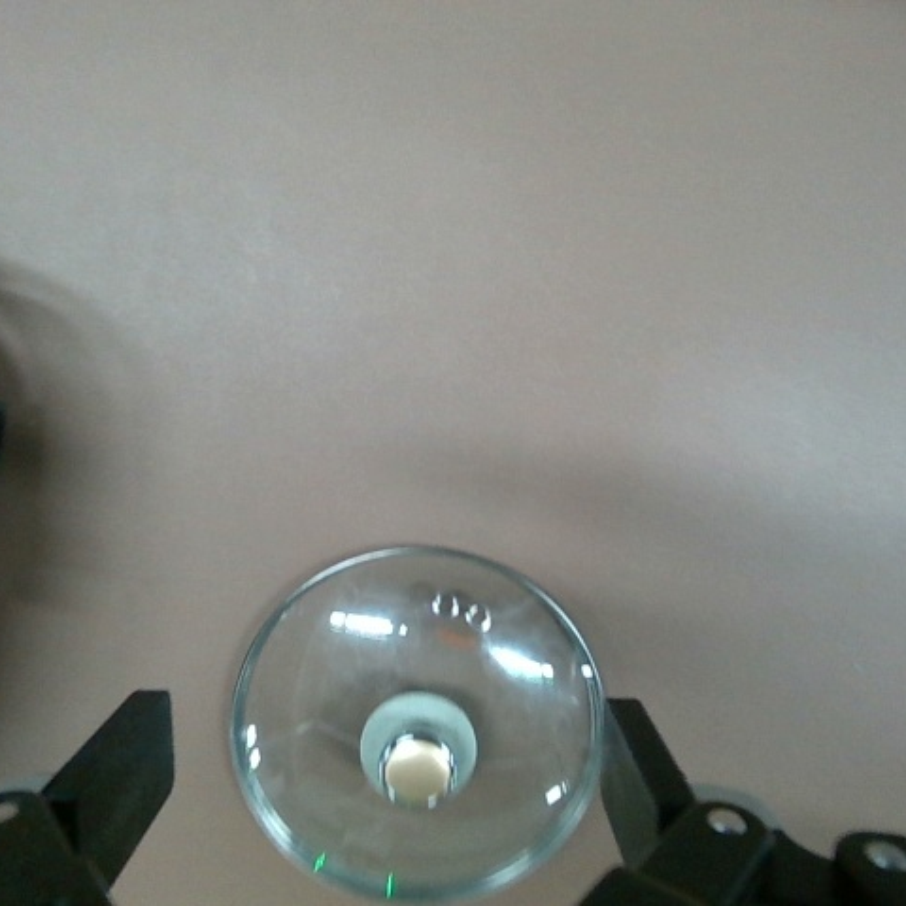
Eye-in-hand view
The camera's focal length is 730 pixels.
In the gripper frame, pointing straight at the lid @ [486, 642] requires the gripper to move down.
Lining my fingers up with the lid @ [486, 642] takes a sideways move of 43 millimetres to the right.
